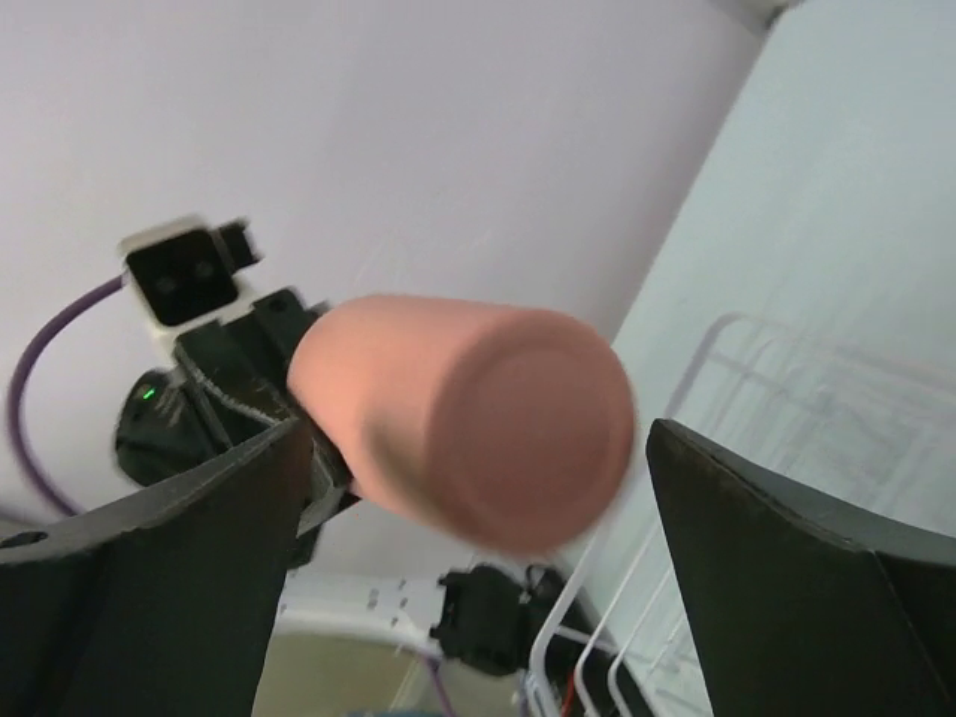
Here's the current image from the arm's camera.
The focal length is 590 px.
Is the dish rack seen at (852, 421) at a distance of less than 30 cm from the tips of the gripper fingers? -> No.
